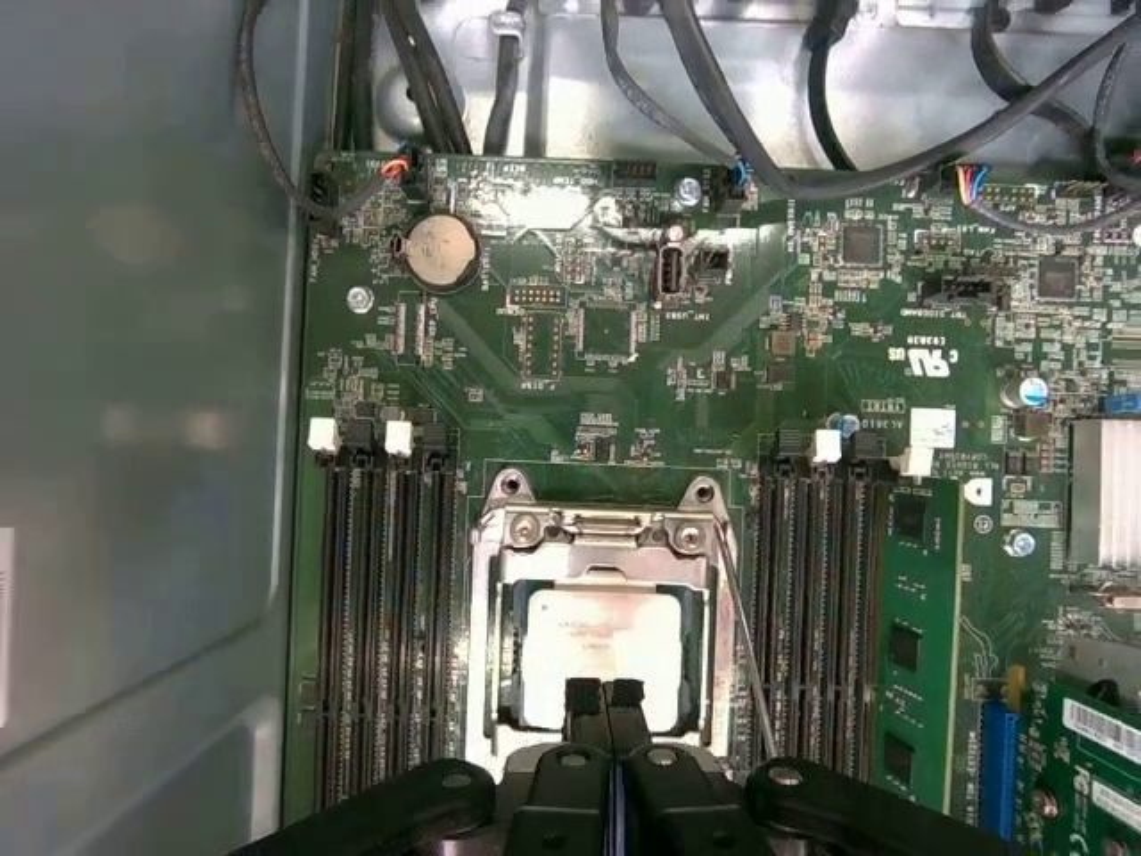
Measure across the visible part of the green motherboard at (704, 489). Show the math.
True span ≈ 22.5 cm
Opposite edges: (298, 487), (1068, 491)
Span in pixels = sqrt((1068 - 298)^2 + (491 - 487)^2) = 770 px
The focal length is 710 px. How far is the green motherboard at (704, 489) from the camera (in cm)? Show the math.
Distance from the camera = focal length * true span / span in pixels = 710 * 22.5 / 770 = 20.7 cm
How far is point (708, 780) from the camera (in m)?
0.107
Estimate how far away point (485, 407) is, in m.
0.206
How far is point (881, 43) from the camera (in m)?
0.222
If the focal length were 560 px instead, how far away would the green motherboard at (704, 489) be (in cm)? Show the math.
Distance from the camera = focal length * true span / span in pixels = 560 * 22.5 / 770 = 16.4 cm
